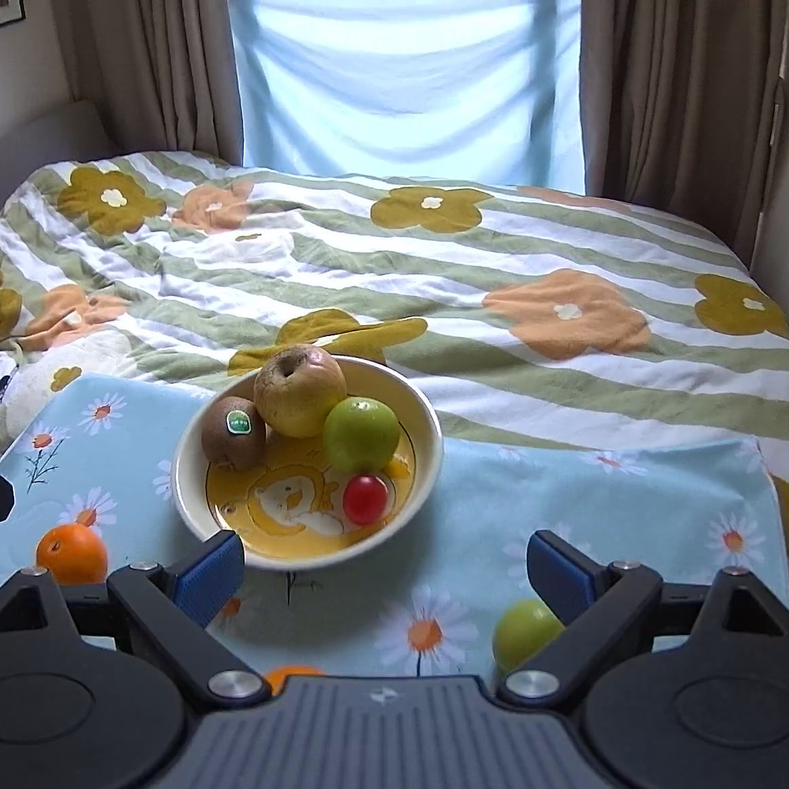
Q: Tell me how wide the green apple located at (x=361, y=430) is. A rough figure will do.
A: Approx. 5 cm.
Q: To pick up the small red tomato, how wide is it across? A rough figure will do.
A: Approx. 3 cm.
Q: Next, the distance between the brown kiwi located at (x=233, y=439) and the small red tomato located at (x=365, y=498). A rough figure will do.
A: Approx. 11 cm.
